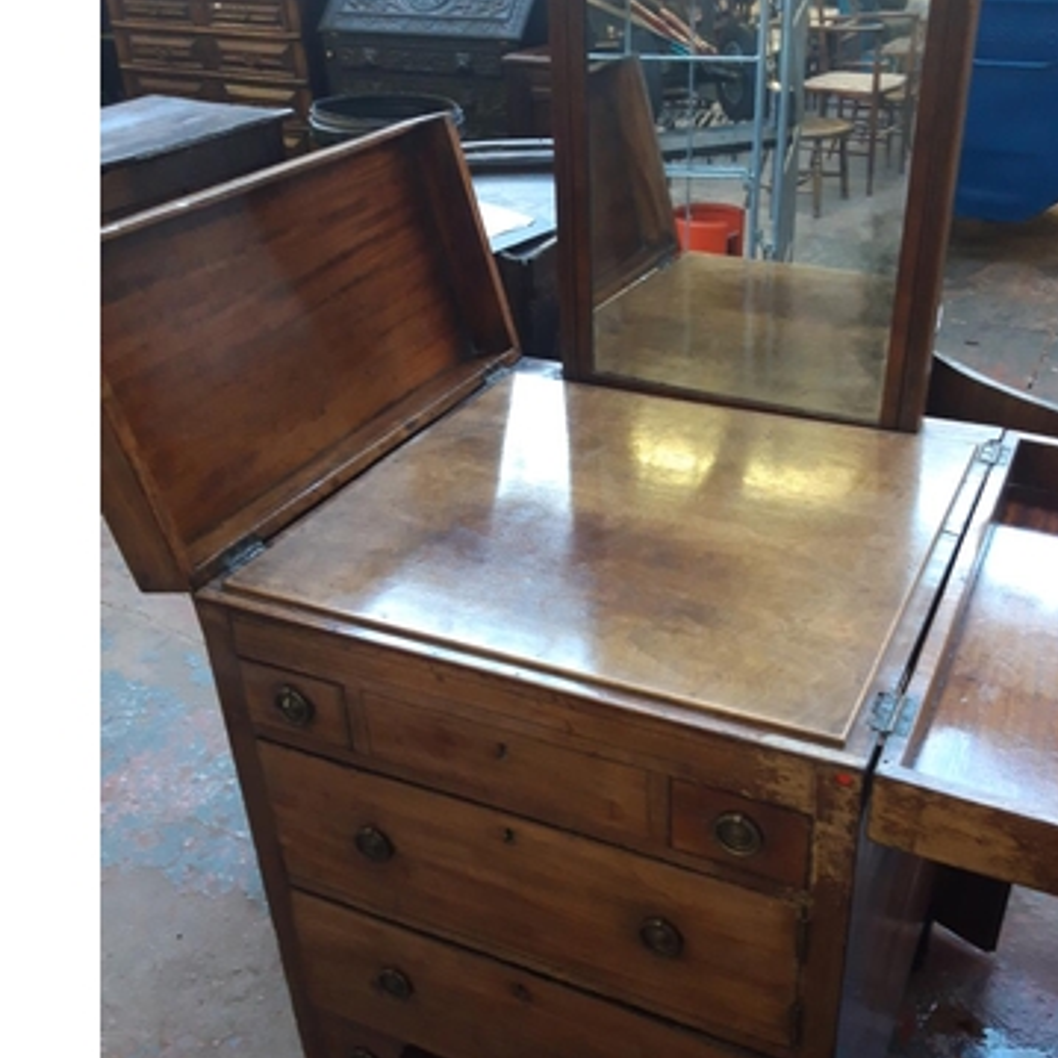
**Please compute the straight-line distance between the drawer seen at (543, 897) and the open lid seen at (284, 340).
[A] 0.3 m
[B] 0.6 m**
[B]

**What is the true length of the drawer seen at (543, 897), not its size in pixels?
[A] 0.5 m
[B] 1.0 m
[C] 1.9 m**
[A]

**how wide the open lid seen at (284, 340) is?
[A] 0.3 m
[B] 1.3 m
[C] 0.6 m**
[A]

**Calculate the distance from the mirror frame seen at (941, 48) to the mirror glass seen at (755, 131).
[A] 0.2 m
[B] 0.3 m
[C] 0.5 m**
[B]

**Next: the mirror glass or the mirror frame, which is closer to the camera?
[A] the mirror frame
[B] the mirror glass**
[A]

